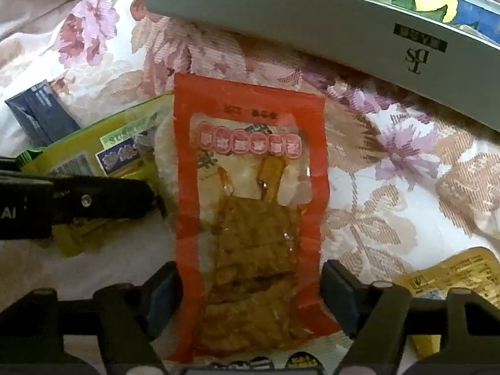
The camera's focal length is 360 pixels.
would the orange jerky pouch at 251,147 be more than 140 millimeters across no
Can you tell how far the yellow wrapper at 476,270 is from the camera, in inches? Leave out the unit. 5.8
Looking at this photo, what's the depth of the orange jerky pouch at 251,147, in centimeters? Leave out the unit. 14.7
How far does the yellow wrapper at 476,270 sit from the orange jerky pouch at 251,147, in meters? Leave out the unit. 0.123
